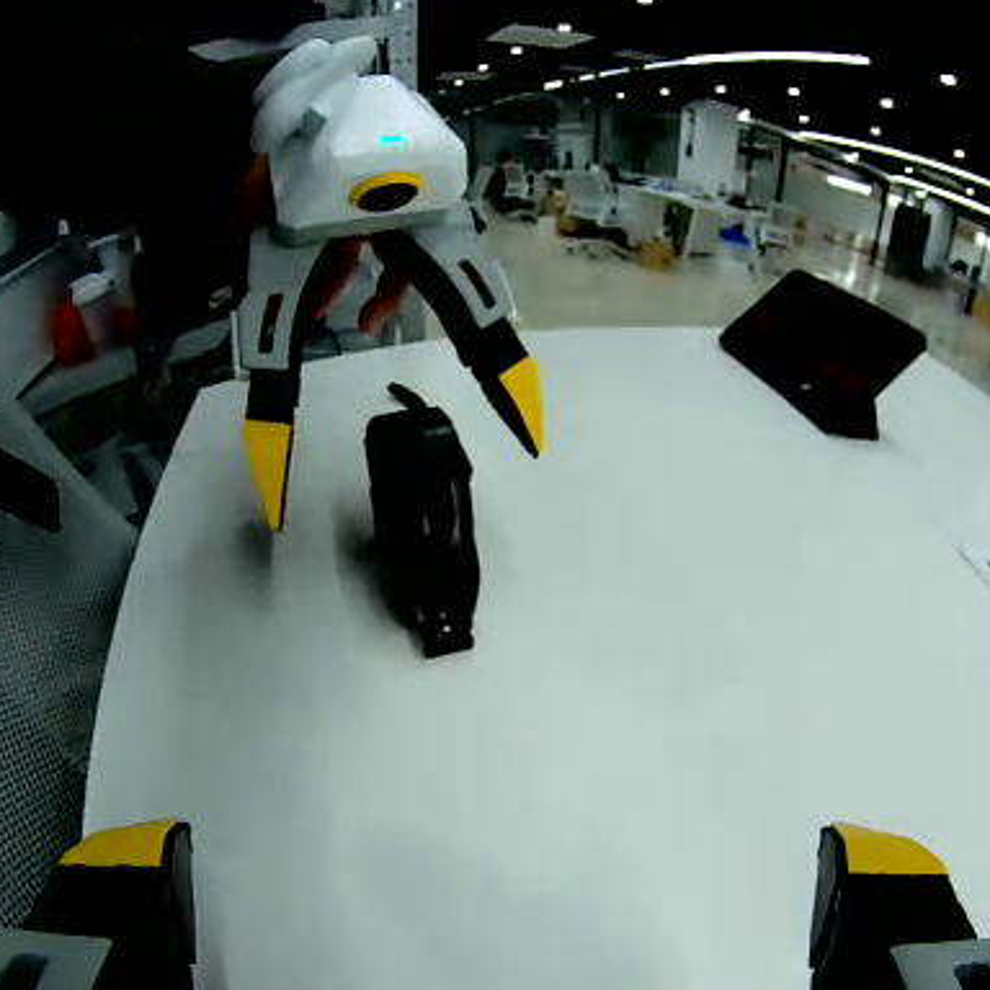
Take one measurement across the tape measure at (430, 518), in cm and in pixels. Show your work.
Actual size ≈ 4.6 cm
Edges: (376, 525), (473, 514)
Apparent size = √((473 − 376)² + (525 − 514)²) = 98 px
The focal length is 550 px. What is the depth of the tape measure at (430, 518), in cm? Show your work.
Distance = focal length × actual size ÷ apparent size = 550 × 4.6 ÷ 98 = 25.8 cm
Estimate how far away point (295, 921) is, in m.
0.157
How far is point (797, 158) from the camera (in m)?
4.014
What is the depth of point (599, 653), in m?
0.253
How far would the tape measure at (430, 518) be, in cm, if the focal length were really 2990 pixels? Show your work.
Distance = focal length × actual size ÷ apparent size = 2990 × 4.6 ÷ 98 = 140.3 cm
